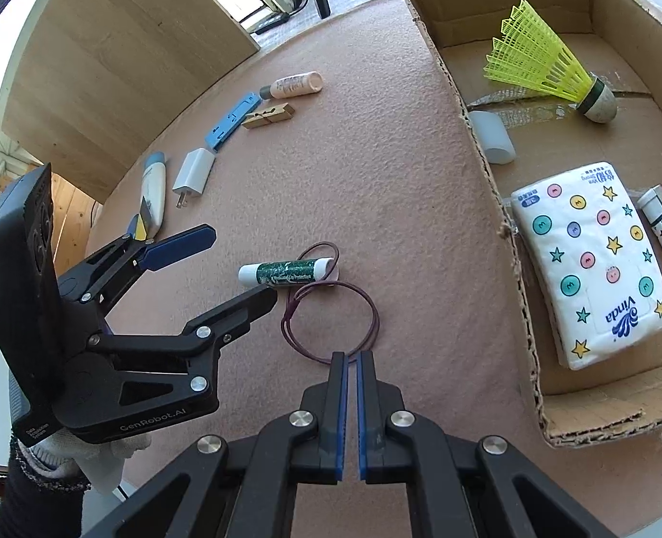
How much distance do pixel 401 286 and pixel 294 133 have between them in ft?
0.53

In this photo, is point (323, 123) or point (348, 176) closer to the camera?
point (348, 176)

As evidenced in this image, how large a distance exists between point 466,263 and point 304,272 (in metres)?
0.09

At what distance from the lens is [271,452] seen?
63mm

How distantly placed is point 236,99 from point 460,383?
0.37m

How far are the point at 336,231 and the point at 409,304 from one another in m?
0.07

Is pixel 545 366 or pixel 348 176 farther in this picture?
pixel 348 176

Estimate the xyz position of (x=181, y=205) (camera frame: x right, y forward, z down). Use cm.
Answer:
(-16.1, 28.4, -6.9)

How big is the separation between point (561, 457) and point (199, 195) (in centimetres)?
35.5

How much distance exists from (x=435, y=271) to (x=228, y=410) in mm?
172

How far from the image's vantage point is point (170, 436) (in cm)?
22.5

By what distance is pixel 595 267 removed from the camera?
75mm

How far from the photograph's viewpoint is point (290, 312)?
18.2 centimetres

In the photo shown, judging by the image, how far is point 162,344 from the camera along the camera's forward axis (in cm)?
11.8

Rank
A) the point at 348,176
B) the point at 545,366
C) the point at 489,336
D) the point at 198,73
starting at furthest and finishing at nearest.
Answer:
1. the point at 198,73
2. the point at 348,176
3. the point at 489,336
4. the point at 545,366

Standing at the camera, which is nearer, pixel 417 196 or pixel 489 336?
pixel 489 336

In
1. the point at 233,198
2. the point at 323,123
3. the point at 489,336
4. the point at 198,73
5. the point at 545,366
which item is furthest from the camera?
the point at 198,73

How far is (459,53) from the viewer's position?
0.16m

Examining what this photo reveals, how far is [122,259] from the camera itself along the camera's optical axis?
0.529 ft

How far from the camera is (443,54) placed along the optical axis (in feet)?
0.56

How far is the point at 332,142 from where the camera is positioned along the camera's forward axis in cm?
20.5

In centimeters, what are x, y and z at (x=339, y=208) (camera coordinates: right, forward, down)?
(0.5, 18.5, -3.9)

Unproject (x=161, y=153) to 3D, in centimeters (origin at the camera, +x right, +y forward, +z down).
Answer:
(-24.9, 35.7, -17.0)
